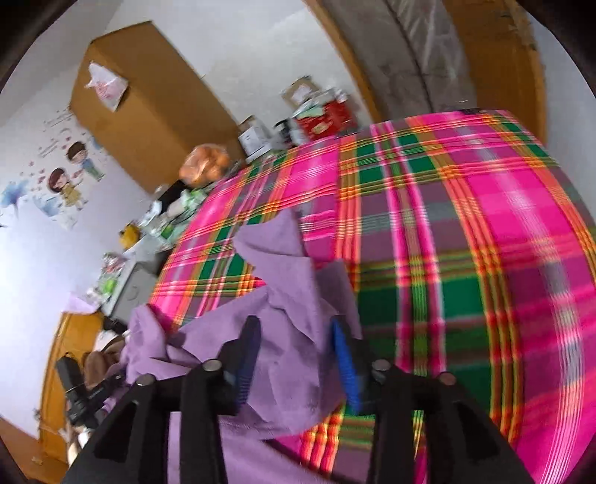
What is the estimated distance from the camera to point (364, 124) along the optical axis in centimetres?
127.2

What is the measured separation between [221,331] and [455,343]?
22.9 cm

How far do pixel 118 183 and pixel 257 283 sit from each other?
6.411 ft

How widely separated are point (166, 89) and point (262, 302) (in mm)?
1567

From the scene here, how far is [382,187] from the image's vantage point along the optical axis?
0.849ft

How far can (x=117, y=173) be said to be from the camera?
1384mm

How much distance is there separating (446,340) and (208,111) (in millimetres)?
1753

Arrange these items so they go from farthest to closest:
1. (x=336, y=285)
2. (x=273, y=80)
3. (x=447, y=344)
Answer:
(x=273, y=80) > (x=336, y=285) > (x=447, y=344)

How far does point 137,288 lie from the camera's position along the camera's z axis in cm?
119.5

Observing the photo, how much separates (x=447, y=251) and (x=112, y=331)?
5.156 ft

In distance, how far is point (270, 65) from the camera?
106.7cm

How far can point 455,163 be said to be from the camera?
0.218 meters

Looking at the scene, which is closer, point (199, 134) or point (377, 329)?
point (377, 329)

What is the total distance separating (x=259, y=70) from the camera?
110.8 cm

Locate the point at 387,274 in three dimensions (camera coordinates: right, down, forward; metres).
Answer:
(0.081, 0.012, 0.191)

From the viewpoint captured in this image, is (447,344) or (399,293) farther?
(399,293)

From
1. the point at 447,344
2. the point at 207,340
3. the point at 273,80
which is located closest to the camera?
the point at 447,344

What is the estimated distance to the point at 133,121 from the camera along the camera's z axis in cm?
98.5

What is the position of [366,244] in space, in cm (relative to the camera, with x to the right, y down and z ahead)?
(7.1, -1.7, 22.2)

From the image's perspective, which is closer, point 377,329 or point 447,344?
point 447,344

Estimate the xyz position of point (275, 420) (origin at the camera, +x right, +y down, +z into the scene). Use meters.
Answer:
(-0.016, 0.131, 0.154)

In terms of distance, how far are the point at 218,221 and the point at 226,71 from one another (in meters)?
1.473

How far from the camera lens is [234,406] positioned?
0.195ft
